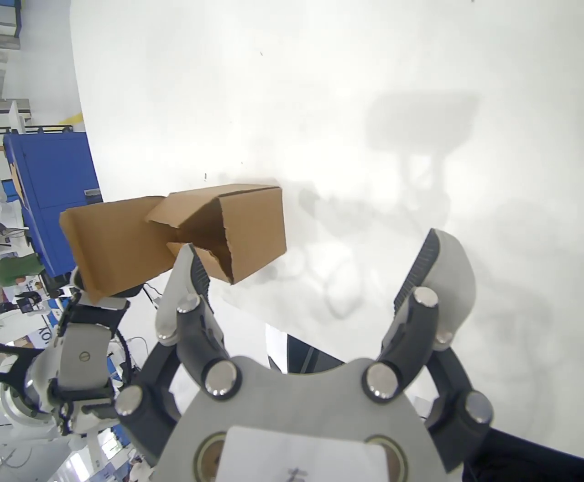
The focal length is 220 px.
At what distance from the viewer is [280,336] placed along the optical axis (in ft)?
2.963

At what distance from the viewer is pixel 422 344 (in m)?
0.062

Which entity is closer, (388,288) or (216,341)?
(216,341)

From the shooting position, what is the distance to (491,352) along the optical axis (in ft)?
0.571

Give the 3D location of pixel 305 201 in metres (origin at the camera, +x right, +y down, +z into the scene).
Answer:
(0.007, -0.031, 0.228)

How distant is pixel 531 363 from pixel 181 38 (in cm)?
48.8

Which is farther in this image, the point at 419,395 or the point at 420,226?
the point at 419,395

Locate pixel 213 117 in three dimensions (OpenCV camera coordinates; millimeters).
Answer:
(-105, -142, 263)

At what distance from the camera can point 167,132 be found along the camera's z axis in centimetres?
32.3

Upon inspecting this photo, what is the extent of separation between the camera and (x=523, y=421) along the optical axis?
6.81 inches

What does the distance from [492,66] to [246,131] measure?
213 mm

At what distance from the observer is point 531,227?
0.140 metres

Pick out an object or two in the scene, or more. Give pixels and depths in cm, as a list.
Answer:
- carton (228, 223): 18.2 cm

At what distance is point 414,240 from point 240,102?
0.743 feet

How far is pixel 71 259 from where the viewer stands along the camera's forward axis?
1005 millimetres

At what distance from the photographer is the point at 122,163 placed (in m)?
0.440

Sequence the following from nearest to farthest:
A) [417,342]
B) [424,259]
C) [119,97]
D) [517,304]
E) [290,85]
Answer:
1. [417,342]
2. [424,259]
3. [517,304]
4. [290,85]
5. [119,97]

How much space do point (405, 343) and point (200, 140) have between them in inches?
12.56
